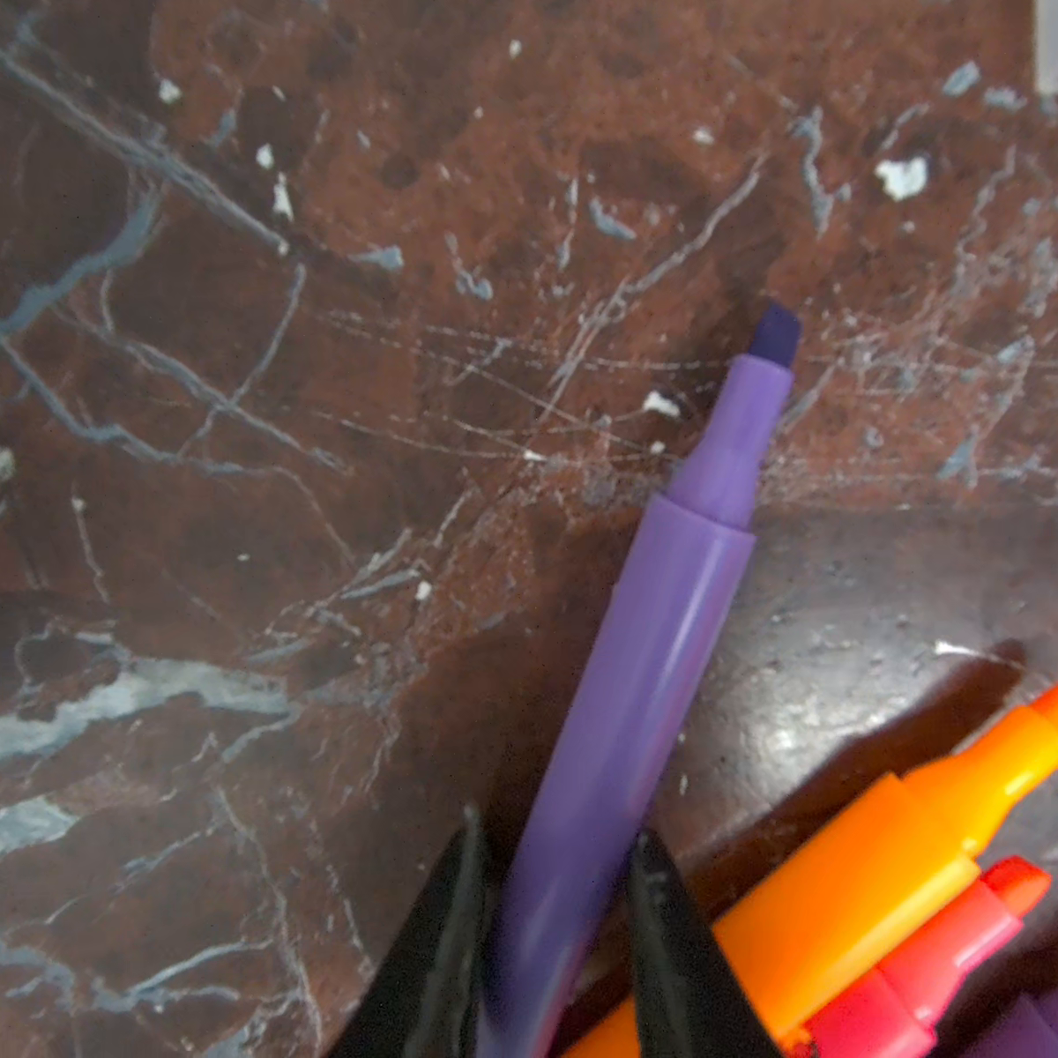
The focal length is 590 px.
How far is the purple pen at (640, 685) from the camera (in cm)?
8.0
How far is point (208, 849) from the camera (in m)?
0.101
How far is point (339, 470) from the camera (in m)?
0.089
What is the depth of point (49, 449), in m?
0.091
